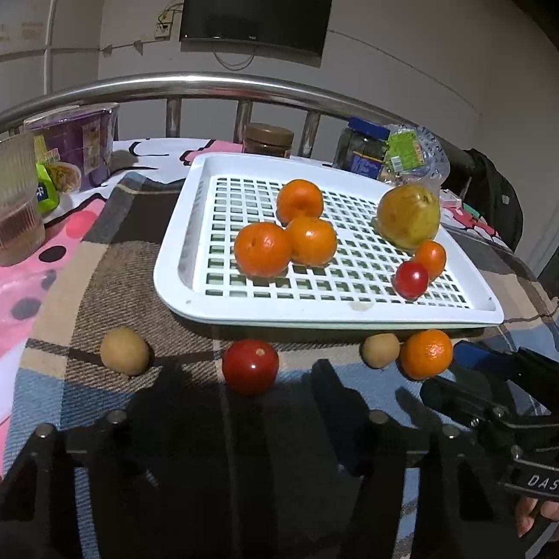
- Would taping a card over the right half of the image leave the metal rail at pixel (x=170, y=86) mostly uncovered?
- yes
- Under the rule 'ignore the metal rail at pixel (x=170, y=86) unless it is the farther of it and the round red tomato at pixel (x=251, y=361) from the lens', is the metal rail at pixel (x=170, y=86) ignored?
- no
- On which side should I place a label so it sits over the metal rail at pixel (x=170, y=86), right or left?
- left
